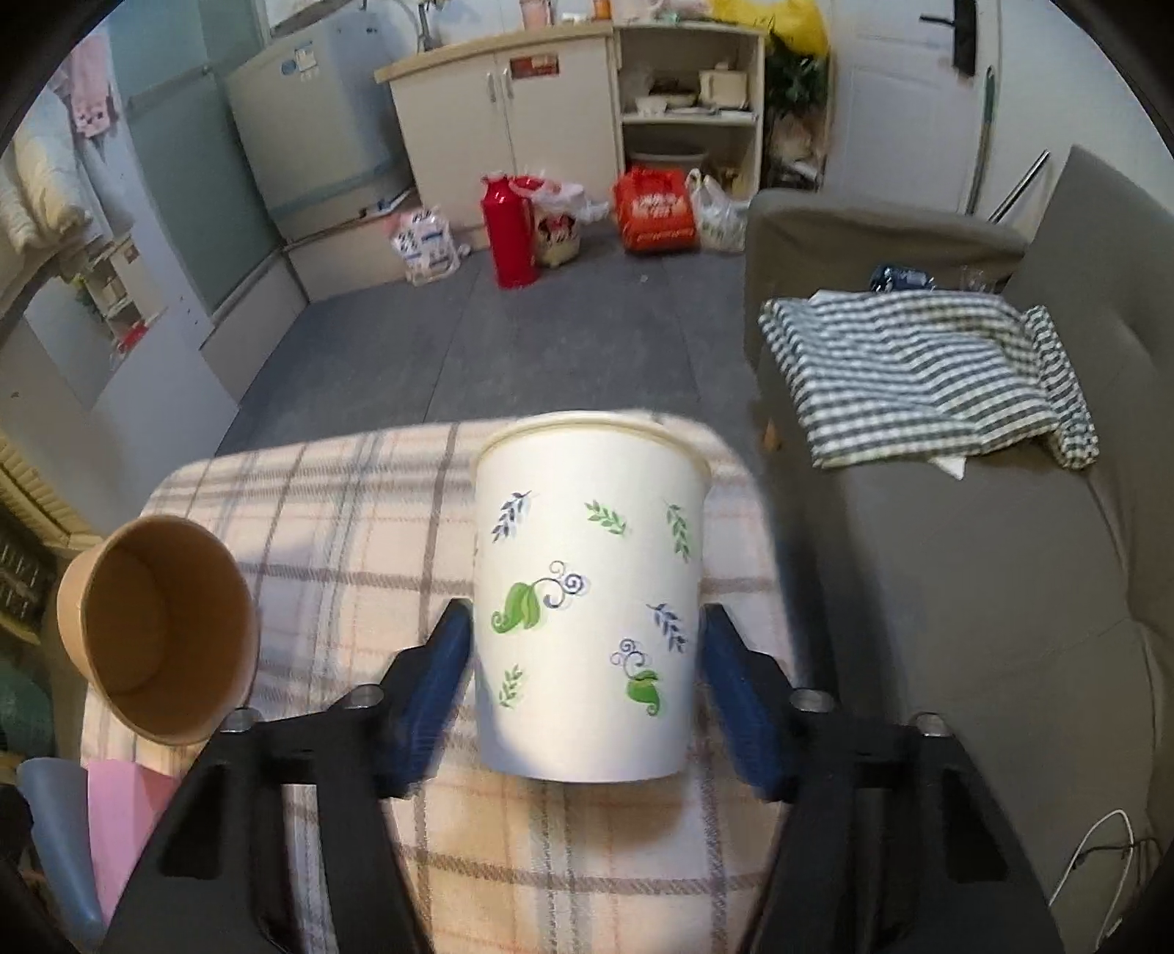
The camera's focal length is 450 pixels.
Which has more distance from the camera: the white paper cup or the grey sofa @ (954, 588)? Tell me briefly.
The grey sofa, it's more distant.
From where this photo was taken, how far away is the checked cloth? Tell me briefly.
It's 44.3 cm away.
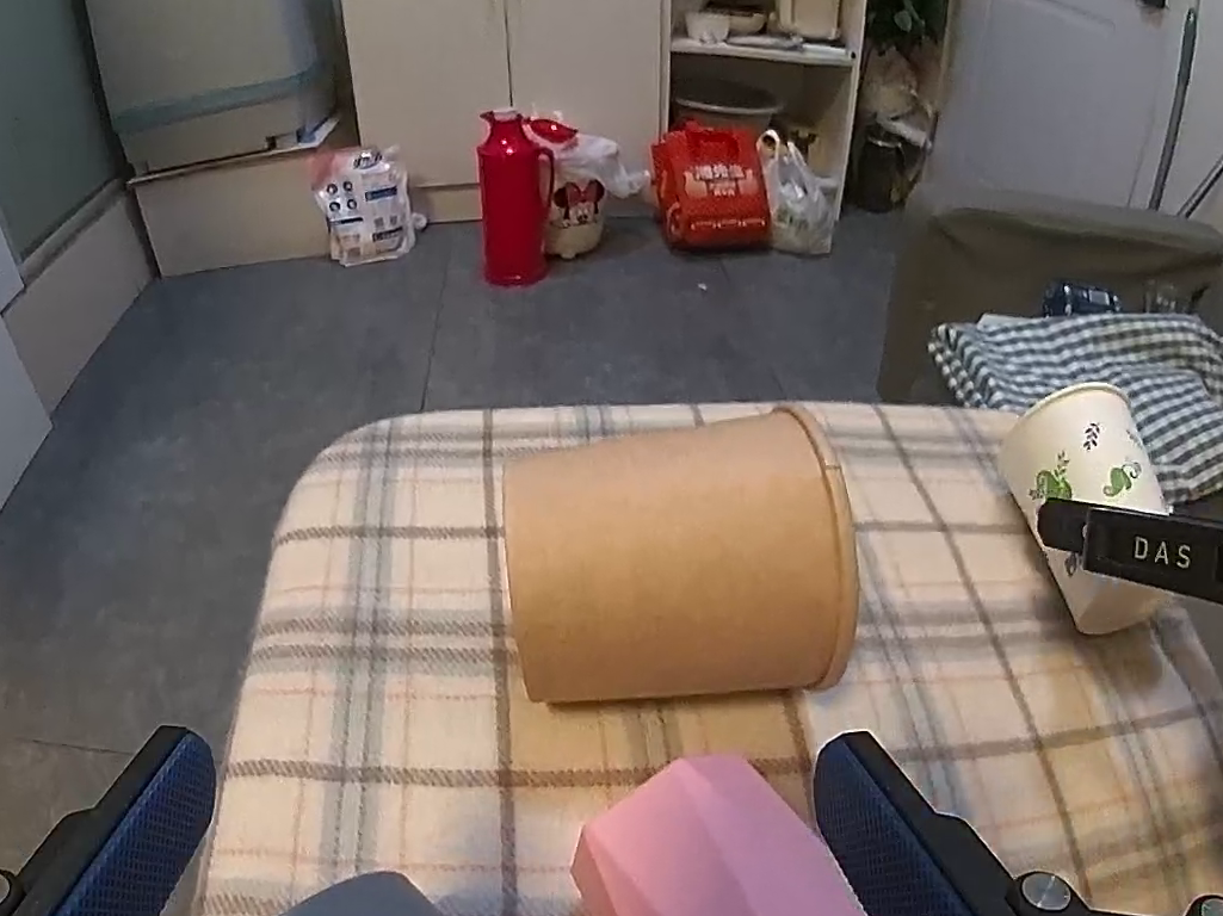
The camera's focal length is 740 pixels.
Which has more distance from the camera: the brown kraft paper tub or the plaid-covered worktop? Tell me briefly.
The plaid-covered worktop, it's more distant.
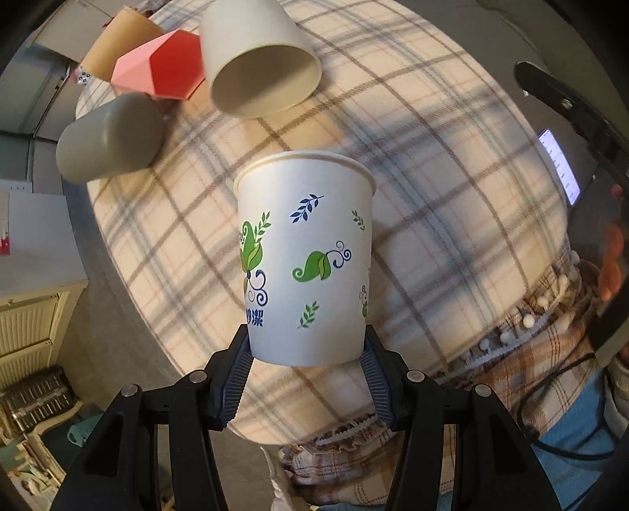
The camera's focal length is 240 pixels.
Which has more distance from the camera: the white paper cup or the plaid table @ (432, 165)? Tell me briefly.
The plaid table, it's more distant.
